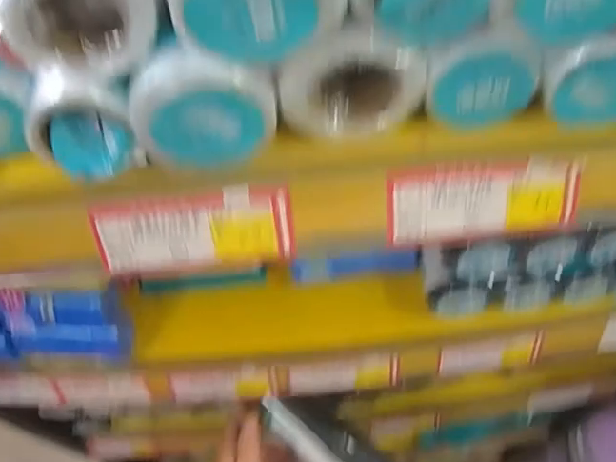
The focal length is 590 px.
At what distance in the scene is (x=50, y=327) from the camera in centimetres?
43.8

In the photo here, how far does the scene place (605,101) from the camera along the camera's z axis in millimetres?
242

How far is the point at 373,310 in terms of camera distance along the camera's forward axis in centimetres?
48.7

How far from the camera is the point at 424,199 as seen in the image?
260 millimetres

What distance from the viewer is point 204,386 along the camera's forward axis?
0.482m

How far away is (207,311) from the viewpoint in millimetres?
490

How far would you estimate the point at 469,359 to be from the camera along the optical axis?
0.477m

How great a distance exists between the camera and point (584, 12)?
19.6 centimetres

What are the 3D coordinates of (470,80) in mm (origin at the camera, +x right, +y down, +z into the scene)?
(69, -64, 236)

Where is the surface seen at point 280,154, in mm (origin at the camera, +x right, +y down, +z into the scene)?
(-12, -32, 249)

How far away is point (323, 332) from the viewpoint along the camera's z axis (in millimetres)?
476
